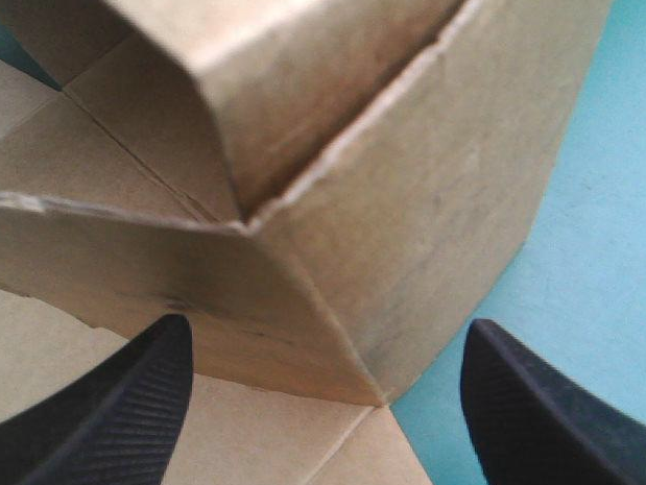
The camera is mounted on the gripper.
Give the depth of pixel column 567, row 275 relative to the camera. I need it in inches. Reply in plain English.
Roughly 9.0 inches from the viewpoint.

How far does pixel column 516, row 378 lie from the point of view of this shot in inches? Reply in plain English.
It's 3.7 inches away.

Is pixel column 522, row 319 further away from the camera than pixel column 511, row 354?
yes

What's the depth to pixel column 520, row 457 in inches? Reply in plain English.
Somewhere near 3.7 inches.

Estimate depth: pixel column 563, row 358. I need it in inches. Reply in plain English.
It's about 8.6 inches away.

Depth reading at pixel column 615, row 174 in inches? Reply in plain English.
Roughly 9.5 inches from the viewpoint.

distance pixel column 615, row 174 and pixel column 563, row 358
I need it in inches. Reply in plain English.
It comes to 3.6 inches.

